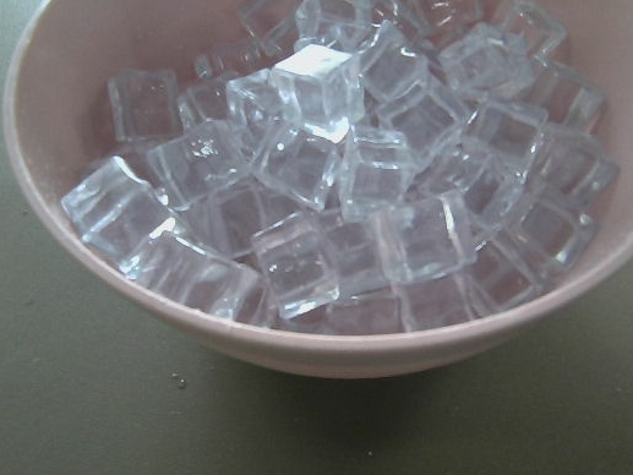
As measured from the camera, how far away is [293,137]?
18.8 centimetres

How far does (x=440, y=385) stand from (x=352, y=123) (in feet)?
0.336

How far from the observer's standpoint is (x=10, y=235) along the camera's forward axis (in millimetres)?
257

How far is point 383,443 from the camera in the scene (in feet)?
0.667

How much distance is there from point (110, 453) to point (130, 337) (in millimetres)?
44

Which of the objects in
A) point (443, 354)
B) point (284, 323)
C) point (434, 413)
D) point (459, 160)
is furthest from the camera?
point (434, 413)

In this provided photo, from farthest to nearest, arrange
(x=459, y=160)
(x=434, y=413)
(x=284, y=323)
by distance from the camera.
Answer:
(x=434, y=413) > (x=459, y=160) > (x=284, y=323)

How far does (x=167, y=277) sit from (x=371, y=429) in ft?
0.321

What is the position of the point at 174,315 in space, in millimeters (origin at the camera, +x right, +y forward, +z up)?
(-32, 128, -17)

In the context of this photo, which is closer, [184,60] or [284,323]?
[284,323]

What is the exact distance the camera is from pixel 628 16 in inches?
7.75

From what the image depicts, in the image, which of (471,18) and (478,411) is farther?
(471,18)

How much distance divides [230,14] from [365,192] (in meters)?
0.108

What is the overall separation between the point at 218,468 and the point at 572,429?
12.6cm

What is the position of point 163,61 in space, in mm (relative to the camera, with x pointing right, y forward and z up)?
(-60, 224, 69)

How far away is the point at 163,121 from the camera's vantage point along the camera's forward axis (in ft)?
0.688

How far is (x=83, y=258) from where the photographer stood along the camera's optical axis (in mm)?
134

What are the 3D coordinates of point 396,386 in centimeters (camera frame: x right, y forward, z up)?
(3.0, 21.4, -5.6)

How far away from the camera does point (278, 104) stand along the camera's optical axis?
0.193m

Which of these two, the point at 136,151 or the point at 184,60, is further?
the point at 184,60

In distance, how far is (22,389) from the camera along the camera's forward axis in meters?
0.219

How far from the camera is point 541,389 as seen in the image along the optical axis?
0.212 m

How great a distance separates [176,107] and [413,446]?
15.1cm
